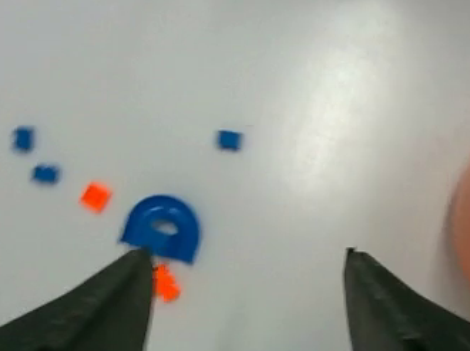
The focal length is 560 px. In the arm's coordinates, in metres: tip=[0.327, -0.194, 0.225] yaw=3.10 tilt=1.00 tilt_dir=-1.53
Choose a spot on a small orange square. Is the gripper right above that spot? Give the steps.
Small orange square: at (97, 193)
Where the gripper would land: (302, 262)
Offset right in the image ≈ -0.137 m
Offset up in the image ≈ 0.047 m
Image right, in the arm's axes = (cos(yaw), sin(yaw)) = (cos(3.10), sin(3.10)) = (-0.999, 0.042)
Image up, in the arm's axes = (-sin(yaw), cos(yaw)) = (-0.042, -0.999)
Move = offset right × image right + offset up × image up = -0.137 × (-0.999, 0.042) + 0.047 × (-0.042, -0.999) = (0.135, -0.053) m
Target = tip + move = (0.327, -0.194) + (0.135, -0.053) = (0.462, -0.247) m
Distance to move = √(0.135² + (-0.053)²) = 0.145 m
Lined up (within 0.02 m)? 0.145 ≥ 0.02, so no
